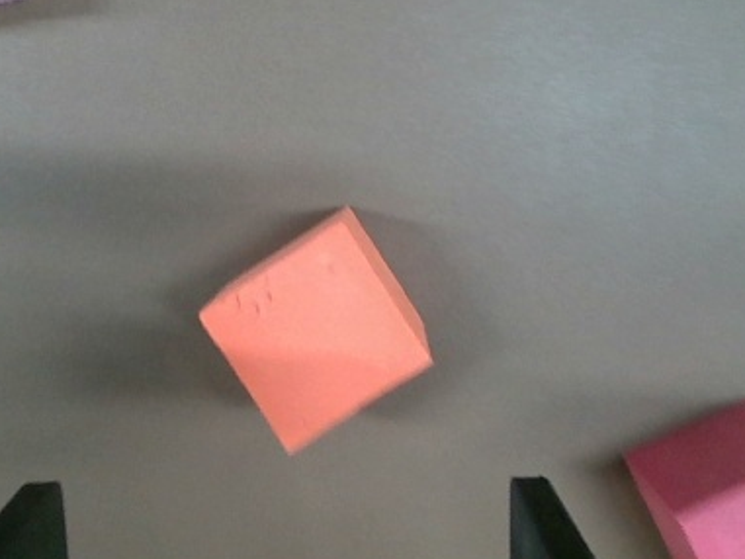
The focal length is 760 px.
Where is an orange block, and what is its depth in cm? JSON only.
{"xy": [319, 329], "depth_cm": 26.2}
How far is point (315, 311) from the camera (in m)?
0.26
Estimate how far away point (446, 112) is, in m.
0.32
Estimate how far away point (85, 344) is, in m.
0.33
